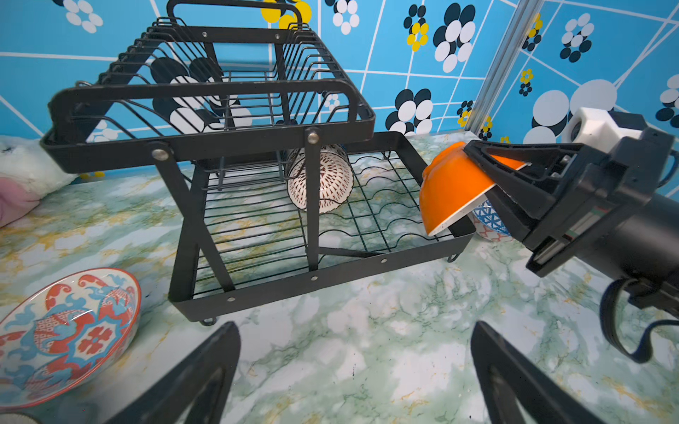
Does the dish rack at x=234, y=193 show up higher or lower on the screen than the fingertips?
The dish rack at x=234, y=193 is higher in the image.
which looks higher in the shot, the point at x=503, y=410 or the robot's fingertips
The robot's fingertips are higher in the shot.
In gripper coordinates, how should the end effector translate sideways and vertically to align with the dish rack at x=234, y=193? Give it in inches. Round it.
The sideways and vertical offset from the gripper's axis to the dish rack at x=234, y=193 is 9 in left and 4 in down.
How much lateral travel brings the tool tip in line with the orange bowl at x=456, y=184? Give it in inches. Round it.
The horizontal offset in the image from the tool tip to the orange bowl at x=456, y=184 is 4 in right.
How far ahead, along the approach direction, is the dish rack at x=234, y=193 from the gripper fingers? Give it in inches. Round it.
Depth-wise, along the approach, the dish rack lies in front of the fingers by 14 in.
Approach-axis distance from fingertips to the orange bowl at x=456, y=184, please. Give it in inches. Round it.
Measured along the approach axis, the fingertips are short of the orange bowl at x=456, y=184 by 5 in.
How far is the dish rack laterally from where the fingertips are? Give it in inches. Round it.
Centering the tool tip on the dish rack calls for a sideways translation of 9 in left.
